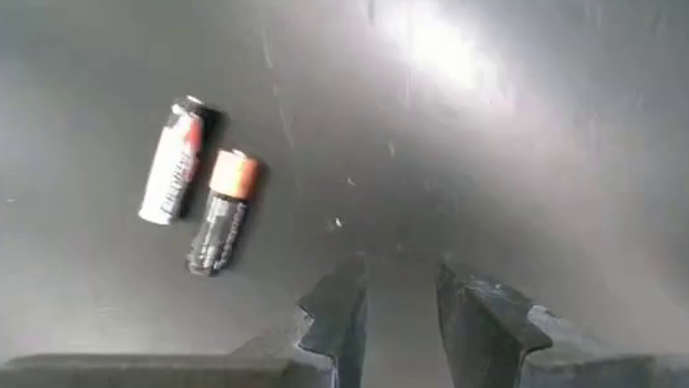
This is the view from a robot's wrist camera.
Q1. Estimate how far from the lens the silver battery at (173, 159) is.
A) 12.7 in
B) 6.4 in
A1. B

Q2. distance from camera to the spot at (322, 302)?
A) 8.8 in
B) 15.2 in
C) 3.0 in
D) 5.1 in
A2. C

Q3. Could you estimate how far the spot at (41, 181) is from the camera?
A) 42.9 in
B) 7.2 in
C) 23.7 in
D) 13.1 in
A3. B

Q4. I need to know which is nearer the camera, the spot at (117, 290) or the spot at (547, 61).
A) the spot at (547, 61)
B) the spot at (117, 290)
A4. A

Q5. From the camera, how far is the spot at (614, 126)?
A) 3.4 in
B) 1.3 in
C) 5.6 in
D) 2.1 in
A5. C

Q6. From the silver battery at (173, 159), how far is the spot at (614, 126)?
A) 13.9 in
B) 4.3 in
C) 9.4 in
D) 6.4 in
A6. D

